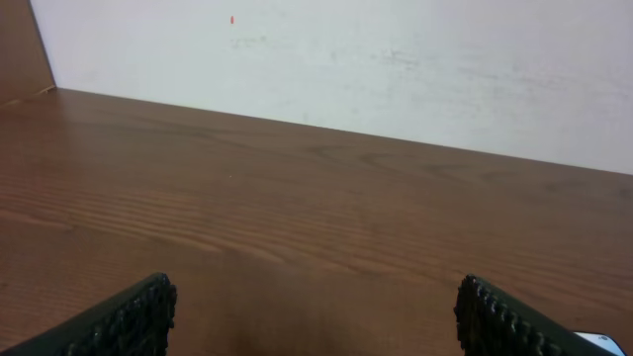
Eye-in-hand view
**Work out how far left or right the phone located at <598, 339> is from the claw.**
24.8 cm right

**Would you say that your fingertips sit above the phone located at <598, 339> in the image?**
yes

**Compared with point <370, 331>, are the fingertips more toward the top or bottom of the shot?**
top

